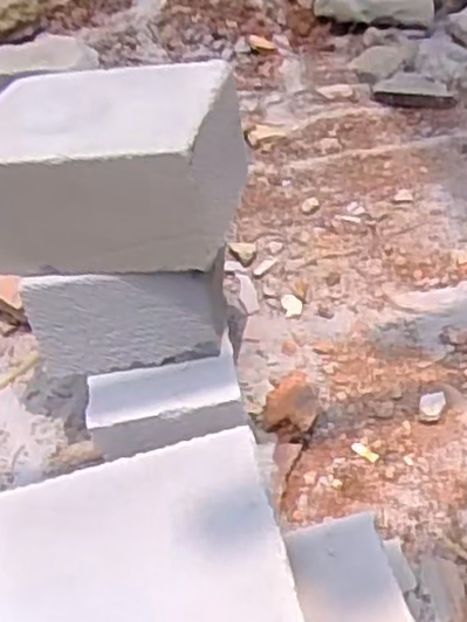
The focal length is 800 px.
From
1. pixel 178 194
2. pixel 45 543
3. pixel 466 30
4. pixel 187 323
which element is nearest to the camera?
pixel 45 543

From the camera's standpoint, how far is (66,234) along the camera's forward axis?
0.587 meters

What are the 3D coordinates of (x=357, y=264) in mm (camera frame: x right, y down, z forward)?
(134, -49, 865)

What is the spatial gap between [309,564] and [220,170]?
0.937 ft

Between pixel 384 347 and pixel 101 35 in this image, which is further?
pixel 101 35

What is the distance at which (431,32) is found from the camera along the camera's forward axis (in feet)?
4.197

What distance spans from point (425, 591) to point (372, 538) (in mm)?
113

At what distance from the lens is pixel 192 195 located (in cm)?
55.4

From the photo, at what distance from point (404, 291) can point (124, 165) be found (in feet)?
1.288

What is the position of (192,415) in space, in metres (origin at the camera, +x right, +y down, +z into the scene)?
(-0.032, 0.082, 0.623)

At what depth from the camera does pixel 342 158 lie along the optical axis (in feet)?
3.270

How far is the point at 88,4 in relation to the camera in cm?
130.4

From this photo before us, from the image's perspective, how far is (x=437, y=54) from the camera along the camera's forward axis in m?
1.167

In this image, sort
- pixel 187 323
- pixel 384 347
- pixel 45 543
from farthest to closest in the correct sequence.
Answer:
1. pixel 384 347
2. pixel 187 323
3. pixel 45 543

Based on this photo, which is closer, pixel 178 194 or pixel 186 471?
pixel 186 471

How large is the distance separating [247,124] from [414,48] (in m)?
0.304

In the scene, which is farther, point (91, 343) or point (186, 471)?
point (91, 343)

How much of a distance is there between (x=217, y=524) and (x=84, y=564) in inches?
3.12

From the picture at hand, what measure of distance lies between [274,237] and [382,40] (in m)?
0.471

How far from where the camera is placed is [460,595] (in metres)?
0.606

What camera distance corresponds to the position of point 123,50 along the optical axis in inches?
49.24

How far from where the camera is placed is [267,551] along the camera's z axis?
1.446 ft

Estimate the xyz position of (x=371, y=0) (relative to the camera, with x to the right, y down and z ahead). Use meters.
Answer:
(0.218, -0.488, 1.293)
